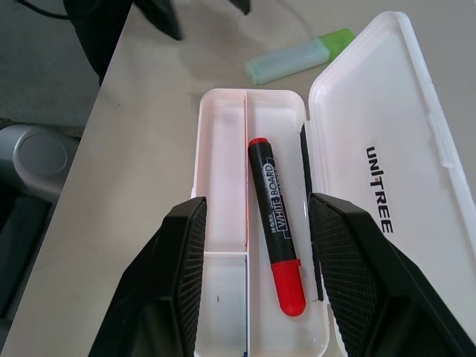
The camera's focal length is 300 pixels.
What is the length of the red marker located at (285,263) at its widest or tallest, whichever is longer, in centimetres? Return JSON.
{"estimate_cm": 12.4}
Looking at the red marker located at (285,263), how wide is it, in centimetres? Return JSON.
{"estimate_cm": 1.7}
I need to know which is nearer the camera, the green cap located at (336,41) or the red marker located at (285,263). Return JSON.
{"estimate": "red marker"}
